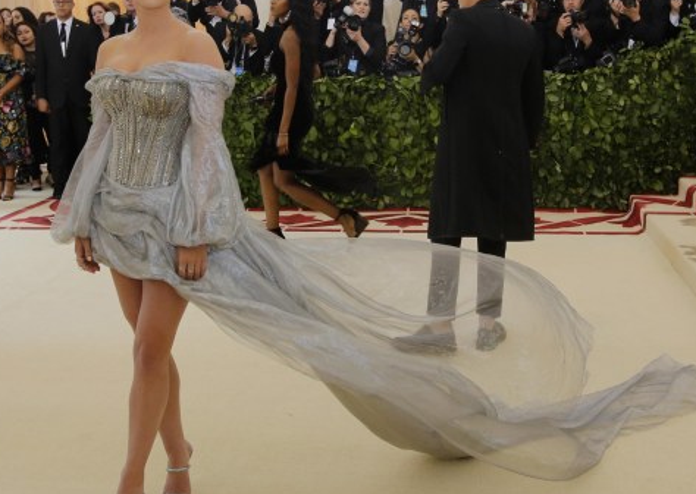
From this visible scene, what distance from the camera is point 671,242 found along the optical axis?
6176 mm

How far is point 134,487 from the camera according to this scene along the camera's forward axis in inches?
116

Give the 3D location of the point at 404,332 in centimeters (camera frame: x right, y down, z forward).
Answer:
(18, 27, 327)

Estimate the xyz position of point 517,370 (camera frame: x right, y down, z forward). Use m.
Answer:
(0.55, 0.40, 3.32)

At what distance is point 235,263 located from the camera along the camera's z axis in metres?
2.93

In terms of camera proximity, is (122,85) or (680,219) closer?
(122,85)

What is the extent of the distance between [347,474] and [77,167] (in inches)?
52.7

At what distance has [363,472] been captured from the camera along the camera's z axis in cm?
341

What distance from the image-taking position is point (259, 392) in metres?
4.17

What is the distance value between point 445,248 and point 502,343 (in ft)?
1.21

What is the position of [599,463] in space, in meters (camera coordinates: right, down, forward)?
(0.84, 0.72, 3.43)

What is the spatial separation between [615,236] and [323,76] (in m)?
2.59

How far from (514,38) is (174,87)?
189 centimetres

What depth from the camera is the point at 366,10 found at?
827 cm

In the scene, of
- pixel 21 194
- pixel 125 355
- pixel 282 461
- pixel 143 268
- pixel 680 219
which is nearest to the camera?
pixel 143 268

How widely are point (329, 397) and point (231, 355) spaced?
26.8 inches

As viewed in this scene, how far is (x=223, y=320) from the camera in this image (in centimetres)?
287

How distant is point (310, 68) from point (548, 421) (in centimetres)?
332

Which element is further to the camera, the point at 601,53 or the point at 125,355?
the point at 601,53

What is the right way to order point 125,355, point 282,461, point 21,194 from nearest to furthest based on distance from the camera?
1. point 282,461
2. point 125,355
3. point 21,194

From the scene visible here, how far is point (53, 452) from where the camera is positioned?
3.60m

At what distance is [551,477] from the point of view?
3.18m

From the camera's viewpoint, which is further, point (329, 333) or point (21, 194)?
point (21, 194)
